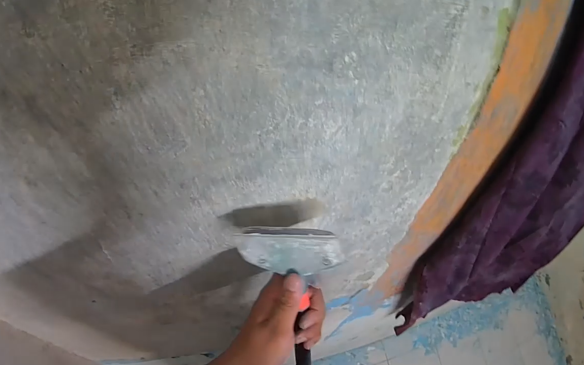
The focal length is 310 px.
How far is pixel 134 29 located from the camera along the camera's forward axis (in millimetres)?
151

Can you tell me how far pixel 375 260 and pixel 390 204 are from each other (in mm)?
167

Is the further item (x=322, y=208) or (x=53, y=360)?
(x=53, y=360)

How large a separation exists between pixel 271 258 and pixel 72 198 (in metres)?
0.193

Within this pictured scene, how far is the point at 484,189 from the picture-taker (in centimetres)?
40.9

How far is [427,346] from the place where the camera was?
1.447m

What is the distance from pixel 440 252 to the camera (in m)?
0.527

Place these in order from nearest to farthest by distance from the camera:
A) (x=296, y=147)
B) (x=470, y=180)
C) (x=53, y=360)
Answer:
(x=296, y=147) → (x=470, y=180) → (x=53, y=360)

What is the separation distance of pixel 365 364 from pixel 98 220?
1.544 meters

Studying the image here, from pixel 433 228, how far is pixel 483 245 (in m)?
0.098

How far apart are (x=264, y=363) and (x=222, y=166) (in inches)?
7.54

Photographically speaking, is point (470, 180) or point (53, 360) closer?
point (470, 180)

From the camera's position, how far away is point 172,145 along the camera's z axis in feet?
0.740

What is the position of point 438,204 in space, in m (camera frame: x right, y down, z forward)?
(0.218, 0.027, 0.429)

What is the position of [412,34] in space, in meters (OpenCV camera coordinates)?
(0.095, -0.113, 0.207)

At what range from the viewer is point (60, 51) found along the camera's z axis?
0.139m

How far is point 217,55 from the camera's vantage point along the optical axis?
0.183 meters

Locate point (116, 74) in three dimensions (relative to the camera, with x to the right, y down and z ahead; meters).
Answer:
(-0.107, -0.072, 0.167)

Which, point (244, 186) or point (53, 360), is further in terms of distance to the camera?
point (53, 360)

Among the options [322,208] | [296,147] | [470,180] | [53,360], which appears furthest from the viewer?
[53,360]

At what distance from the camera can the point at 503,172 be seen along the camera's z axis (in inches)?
14.57

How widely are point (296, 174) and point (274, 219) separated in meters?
0.070

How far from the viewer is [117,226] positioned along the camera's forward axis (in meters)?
0.274
